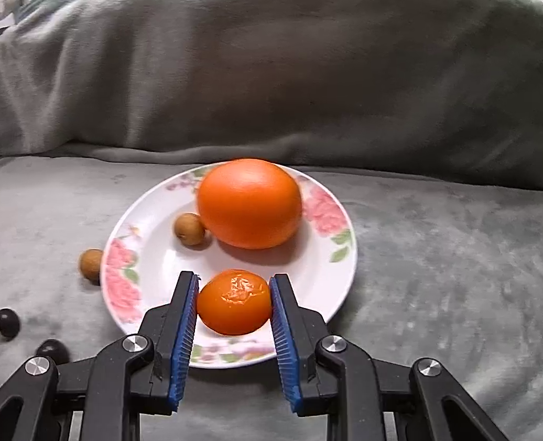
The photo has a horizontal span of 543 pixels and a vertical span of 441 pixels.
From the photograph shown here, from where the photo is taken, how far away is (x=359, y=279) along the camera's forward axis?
22.6 cm

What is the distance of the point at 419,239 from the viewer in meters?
0.244

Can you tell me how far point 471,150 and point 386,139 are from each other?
89mm

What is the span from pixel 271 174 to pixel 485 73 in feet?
0.678

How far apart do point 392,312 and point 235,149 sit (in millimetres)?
223

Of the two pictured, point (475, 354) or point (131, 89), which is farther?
point (131, 89)

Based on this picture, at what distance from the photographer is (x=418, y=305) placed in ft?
0.676

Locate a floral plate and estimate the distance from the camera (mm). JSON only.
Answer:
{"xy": [143, 261], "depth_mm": 231}

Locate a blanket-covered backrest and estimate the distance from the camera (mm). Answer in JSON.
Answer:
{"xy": [280, 53], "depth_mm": 242}

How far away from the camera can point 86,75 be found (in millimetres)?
274

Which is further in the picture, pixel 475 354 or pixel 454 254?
pixel 454 254

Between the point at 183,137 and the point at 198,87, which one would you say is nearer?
the point at 198,87

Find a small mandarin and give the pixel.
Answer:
[234,301]

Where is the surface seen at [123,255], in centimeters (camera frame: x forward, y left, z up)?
(22.4, 11.0, -2.8)

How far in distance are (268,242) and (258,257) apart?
0.026 metres

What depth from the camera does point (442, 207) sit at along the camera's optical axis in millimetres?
264

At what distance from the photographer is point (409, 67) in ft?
0.749

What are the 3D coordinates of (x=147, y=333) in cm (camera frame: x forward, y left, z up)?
(8.3, 3.4, -3.3)

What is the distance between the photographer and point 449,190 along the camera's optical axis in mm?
276

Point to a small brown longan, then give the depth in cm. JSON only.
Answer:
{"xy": [188, 230], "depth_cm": 24.1}

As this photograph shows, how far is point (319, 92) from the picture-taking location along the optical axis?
266 millimetres
